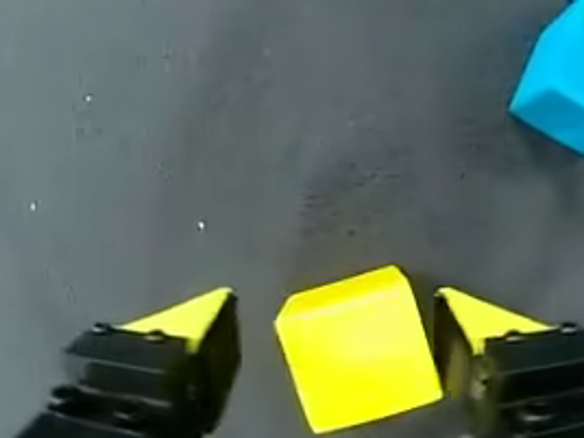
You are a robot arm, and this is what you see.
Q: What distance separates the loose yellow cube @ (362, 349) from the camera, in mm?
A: It's roughly 95 millimeters from the lens.
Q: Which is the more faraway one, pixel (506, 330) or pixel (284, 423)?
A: Pixel (284, 423) is the more distant one.
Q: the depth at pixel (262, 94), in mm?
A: The camera is 128 millimeters from pixel (262, 94).
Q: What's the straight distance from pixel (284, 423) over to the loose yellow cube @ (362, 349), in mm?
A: My estimate is 52 millimeters.
